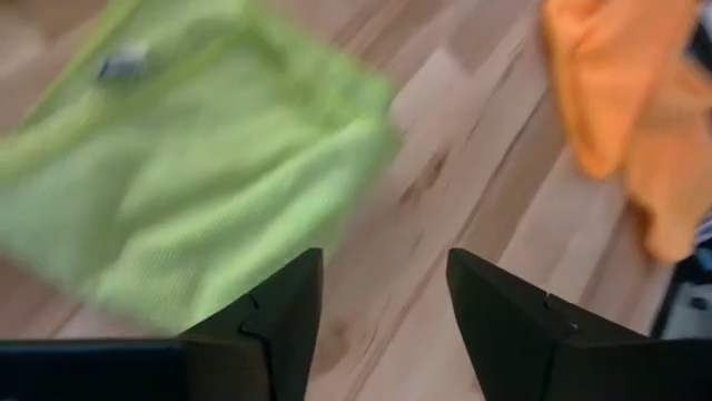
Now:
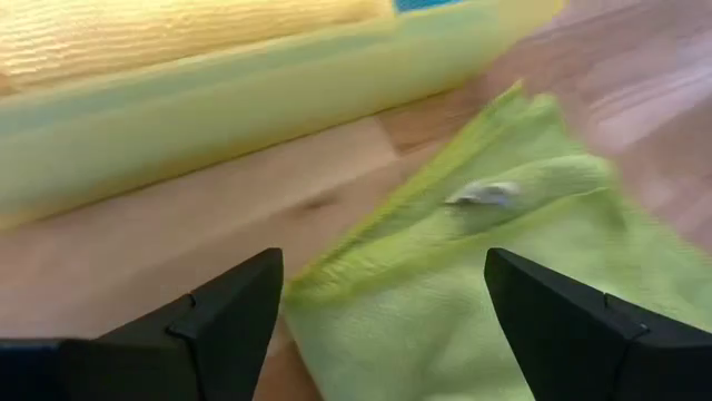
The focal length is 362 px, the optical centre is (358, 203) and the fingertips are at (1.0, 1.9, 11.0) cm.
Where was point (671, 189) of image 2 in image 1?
[349, 11]
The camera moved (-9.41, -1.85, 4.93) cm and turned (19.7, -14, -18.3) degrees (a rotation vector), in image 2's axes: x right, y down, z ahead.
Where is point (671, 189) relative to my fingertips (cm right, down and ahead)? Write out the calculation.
In image 1: (349, 11)
Lens distortion: small
Corrected for the turn = (349, 11) rotated by (-19.7, 14, 18.3) degrees = (473, 165)
Parallax in x = 473 − 671 = -198 px
Pixels from centre = 473 − 358 = 115 px
Depth = (focal length × move right − pixels from centre × move ahead) ÷ parallax = (362 × (-9.41) − 115 × 4.93) ÷ (-198) = (-3406.42 − 566.95) ÷ (-198) = -3973.37 ÷ (-198) = 20.1 cm
Right of the camera ≈ 17.6 cm
Down from the camera ≈ -0.8 cm
Offset = (right, down, depth) − fingertips = (17.6, -0.8, 20.1) − (1.0, 1.9, 11.0) = (16.6, -2.7, 9.1) cm
Between the fingers? no
